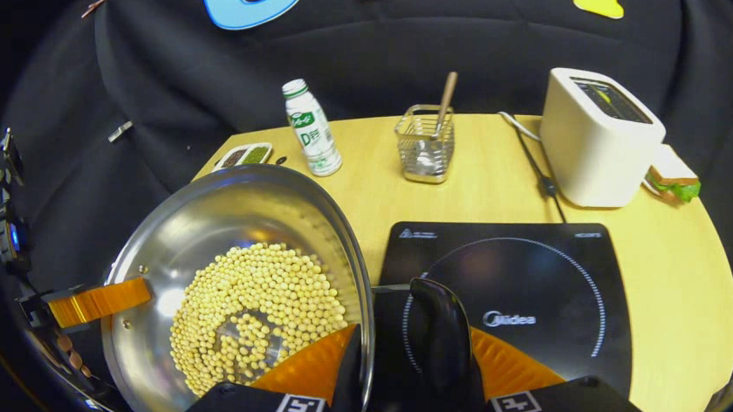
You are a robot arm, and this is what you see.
1. Compare the depth of pixel [254, 63] and pixel [509, 274]; which is closer to the camera?
Pixel [509, 274] is in front.
2. How far away from the viewer does pixel [559, 250] sit?
That's 25.1 cm.
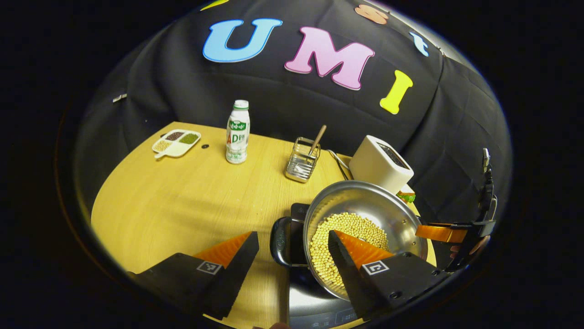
3. Compare the depth of pixel [228, 107] and pixel [228, 255]; which is closer to the camera?
Pixel [228, 255] is in front.
4. How far away from the viewer does pixel [191, 188] sit?
That's 30.0 cm.
